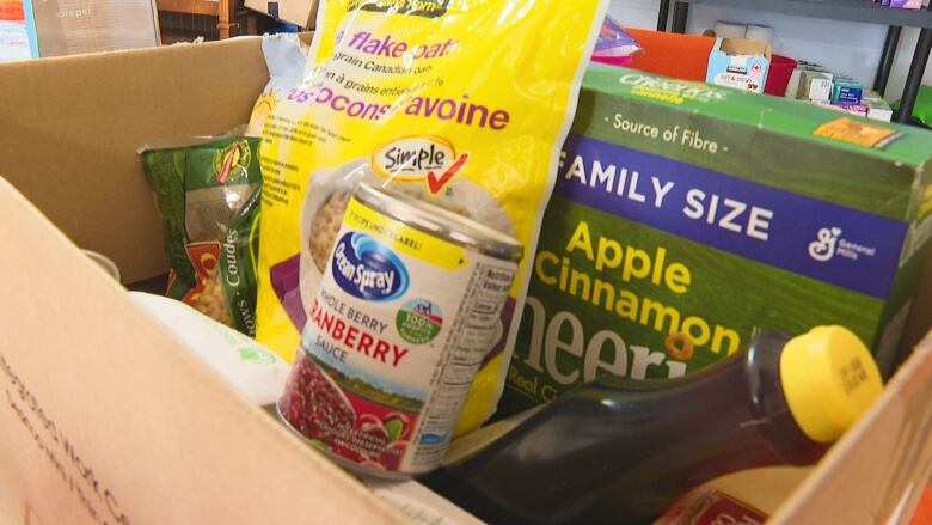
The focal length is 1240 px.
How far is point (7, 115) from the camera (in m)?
0.740
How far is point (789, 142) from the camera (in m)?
0.533
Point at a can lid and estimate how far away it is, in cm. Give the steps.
Position in the image: (440, 221)
Edge pixels: (356, 189), (522, 254)
Size in pixels = √((522 − 356)² + (254 − 189)²) = 178 px
Physical size ≈ 7.2 cm
Depth = focal length × physical size / size in pixels = 1240 × 7.2 / 178 = 50.2 cm
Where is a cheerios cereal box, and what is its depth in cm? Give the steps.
Position in the image: (716, 231)
Edge pixels: (533, 278), (931, 177)
Size in pixels = √((931 − 533)² + (278 − 177)²) = 411 px
Physical size ≈ 18.7 cm
Depth = focal length × physical size / size in pixels = 1240 × 18.7 / 411 = 56.4 cm
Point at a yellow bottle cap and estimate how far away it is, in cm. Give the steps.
Position in the image: (828, 380)
Edge pixels: (827, 327), (829, 441)
Size in pixels = √((829 − 827)² + (441 − 327)²) = 114 px
Physical size ≈ 4.1 cm
Depth = focal length × physical size / size in pixels = 1240 × 4.1 / 114 = 44.6 cm
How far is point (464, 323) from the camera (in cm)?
50.7
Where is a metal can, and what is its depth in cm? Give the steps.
Position in the image: (397, 331)
Edge pixels: (347, 465), (442, 209)
Size in pixels = √((442 − 347)² + (465 − 209)²) = 273 px
Physical size ≈ 11.2 cm
Depth = focal length × physical size / size in pixels = 1240 × 11.2 / 273 = 50.9 cm
